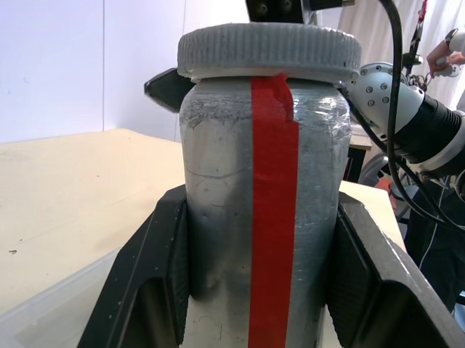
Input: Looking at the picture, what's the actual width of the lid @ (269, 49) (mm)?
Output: 11 mm
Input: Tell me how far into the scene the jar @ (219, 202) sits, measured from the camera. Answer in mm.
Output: 67 mm
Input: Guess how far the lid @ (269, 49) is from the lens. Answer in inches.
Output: 2.4 in
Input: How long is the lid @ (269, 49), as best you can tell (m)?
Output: 0.045 m
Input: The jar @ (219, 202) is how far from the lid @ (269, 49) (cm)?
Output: 3.6 cm
